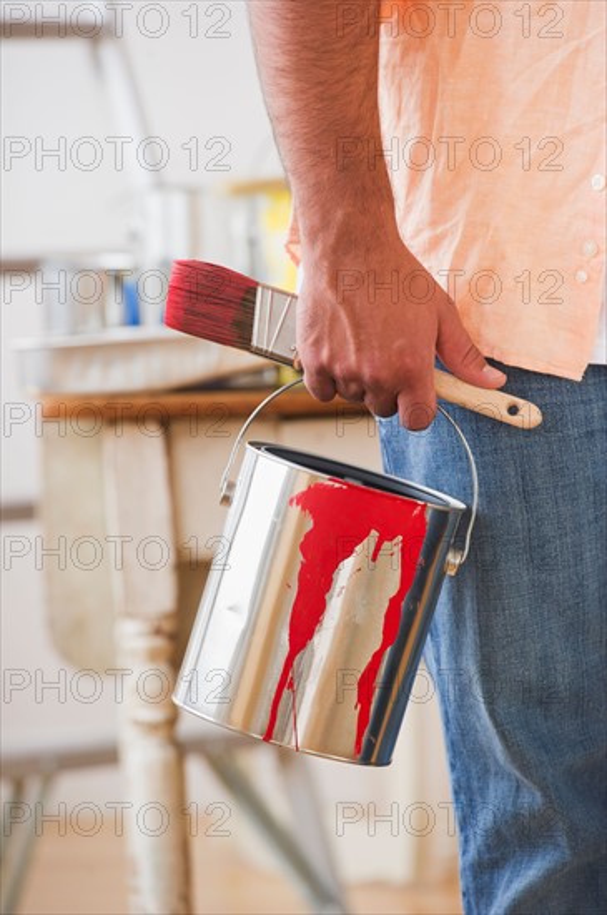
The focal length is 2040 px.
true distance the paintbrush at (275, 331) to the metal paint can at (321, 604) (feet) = 0.6
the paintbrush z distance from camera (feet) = 4.4
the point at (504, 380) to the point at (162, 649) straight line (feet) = 2.3
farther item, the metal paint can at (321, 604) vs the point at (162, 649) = point at (162, 649)
